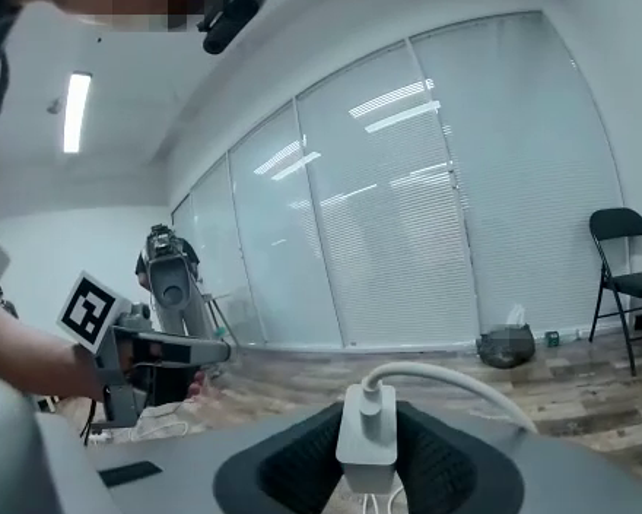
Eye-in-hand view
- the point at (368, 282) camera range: 165.6 centimeters
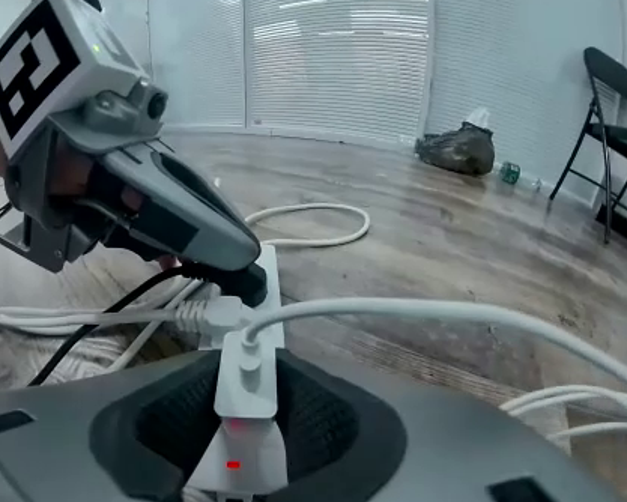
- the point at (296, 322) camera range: 19.7 centimeters
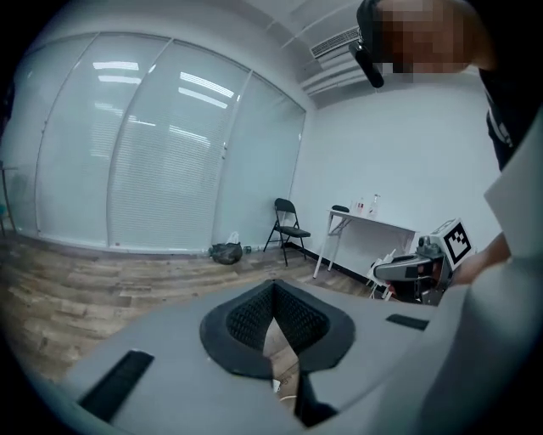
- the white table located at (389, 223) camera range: 73.5 centimeters
